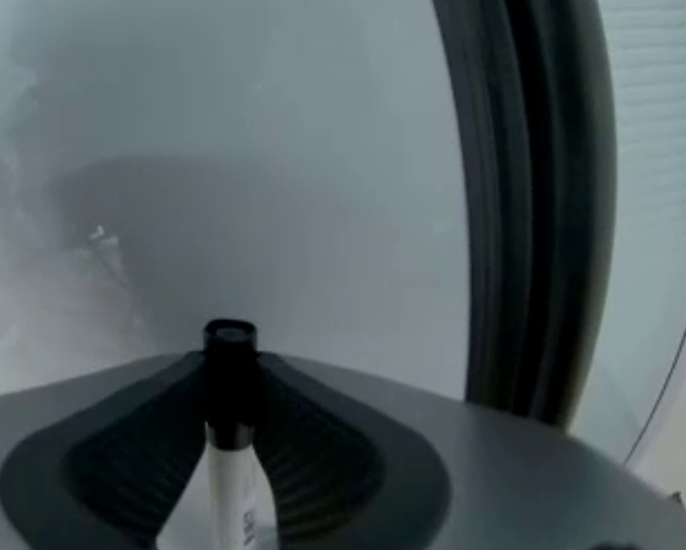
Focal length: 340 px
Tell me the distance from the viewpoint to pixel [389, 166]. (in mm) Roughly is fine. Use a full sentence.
From where the picture was taken, pixel [389, 166] is about 112 mm away.
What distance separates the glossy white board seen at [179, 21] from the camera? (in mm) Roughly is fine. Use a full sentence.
The distance between the camera and the glossy white board seen at [179, 21] comes out to 81 mm.
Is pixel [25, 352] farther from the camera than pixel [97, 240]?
Yes.
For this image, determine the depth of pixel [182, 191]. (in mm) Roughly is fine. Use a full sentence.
From the viewpoint of this photo, pixel [182, 191] is 115 mm away.
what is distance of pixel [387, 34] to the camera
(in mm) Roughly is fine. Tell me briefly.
Pixel [387, 34] has a depth from the camera of 89 mm.
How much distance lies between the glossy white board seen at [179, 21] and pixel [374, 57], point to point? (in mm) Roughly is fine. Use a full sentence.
From the glossy white board seen at [179, 21] to pixel [374, 57] it is 66 mm.
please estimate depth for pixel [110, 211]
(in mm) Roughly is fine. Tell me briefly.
The camera sees pixel [110, 211] at a depth of 118 mm.
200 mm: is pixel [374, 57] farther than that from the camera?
No.
